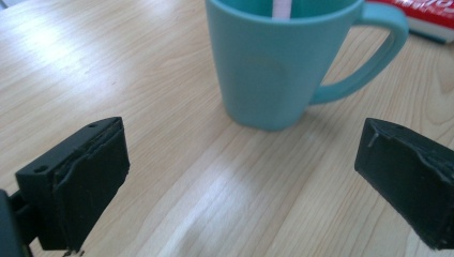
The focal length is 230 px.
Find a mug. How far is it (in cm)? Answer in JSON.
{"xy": [274, 54], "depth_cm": 12.1}
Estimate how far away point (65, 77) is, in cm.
23.8
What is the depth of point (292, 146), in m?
0.184
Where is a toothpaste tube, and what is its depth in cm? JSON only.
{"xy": [429, 13], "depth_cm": 23.4}
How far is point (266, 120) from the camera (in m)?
0.179
